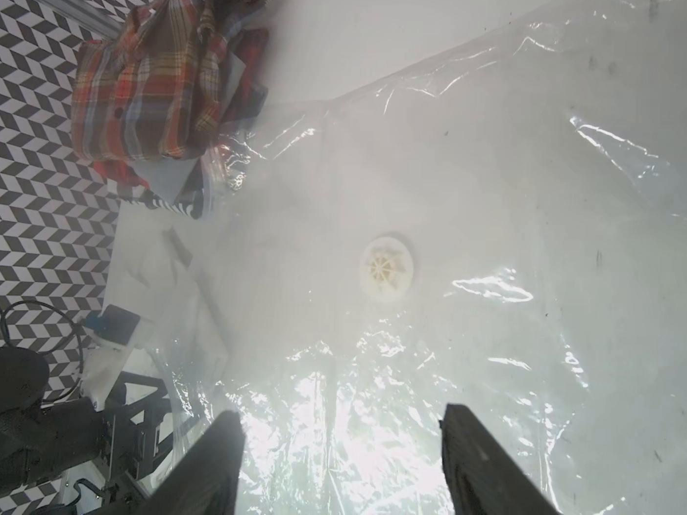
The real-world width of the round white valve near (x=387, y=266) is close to 4.7 cm.
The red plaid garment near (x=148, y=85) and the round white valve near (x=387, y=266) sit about 32.9 cm from each other.
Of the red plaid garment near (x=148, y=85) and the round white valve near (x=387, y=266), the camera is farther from the red plaid garment.
